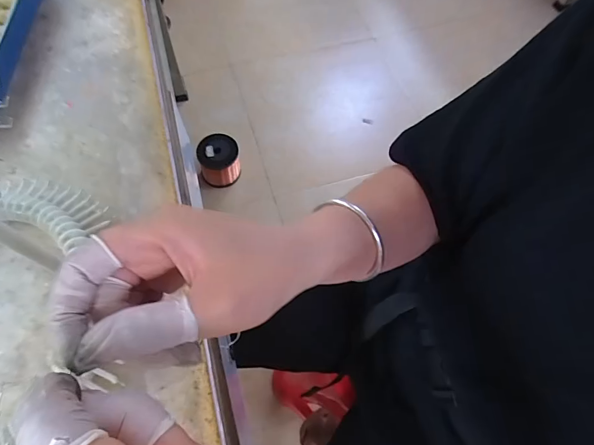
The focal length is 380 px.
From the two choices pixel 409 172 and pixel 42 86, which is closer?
pixel 409 172

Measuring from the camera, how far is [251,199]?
1158 millimetres

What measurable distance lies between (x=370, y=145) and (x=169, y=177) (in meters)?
1.054

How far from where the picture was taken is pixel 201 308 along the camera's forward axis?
0.505ft

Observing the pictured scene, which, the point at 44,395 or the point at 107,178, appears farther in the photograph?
the point at 107,178

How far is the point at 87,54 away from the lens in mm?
421

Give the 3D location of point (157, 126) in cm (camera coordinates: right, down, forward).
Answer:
(-14.8, -10.2, 38.0)

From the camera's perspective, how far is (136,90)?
39.9 centimetres

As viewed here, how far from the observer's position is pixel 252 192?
117.4 cm

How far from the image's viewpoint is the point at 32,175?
347 millimetres

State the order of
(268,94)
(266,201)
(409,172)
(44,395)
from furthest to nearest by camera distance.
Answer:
(268,94) > (266,201) > (409,172) > (44,395)

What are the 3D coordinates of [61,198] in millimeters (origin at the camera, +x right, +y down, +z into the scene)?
(-218, -23, 331)

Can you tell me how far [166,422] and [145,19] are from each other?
48.3cm

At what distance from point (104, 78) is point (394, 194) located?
34.6cm

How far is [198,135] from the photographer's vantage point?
4.138 ft

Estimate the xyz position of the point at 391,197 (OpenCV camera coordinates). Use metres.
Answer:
(0.074, -0.021, 0.303)

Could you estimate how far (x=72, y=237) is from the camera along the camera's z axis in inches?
11.39

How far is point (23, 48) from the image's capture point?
1.363 ft

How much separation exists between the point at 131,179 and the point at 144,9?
272 millimetres

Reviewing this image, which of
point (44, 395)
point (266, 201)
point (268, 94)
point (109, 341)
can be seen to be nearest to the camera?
point (44, 395)

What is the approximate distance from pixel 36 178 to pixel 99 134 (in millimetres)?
73

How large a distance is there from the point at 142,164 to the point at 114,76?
13.6cm

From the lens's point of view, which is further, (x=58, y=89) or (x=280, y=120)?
(x=280, y=120)
